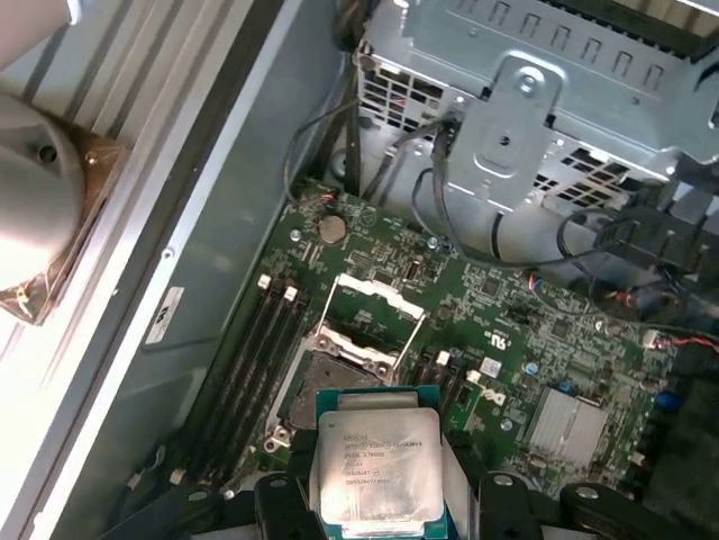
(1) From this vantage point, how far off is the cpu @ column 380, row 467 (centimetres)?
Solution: around 15 cm
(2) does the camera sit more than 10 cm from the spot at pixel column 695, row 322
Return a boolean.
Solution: true
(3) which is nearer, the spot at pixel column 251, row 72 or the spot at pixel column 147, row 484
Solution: the spot at pixel column 251, row 72
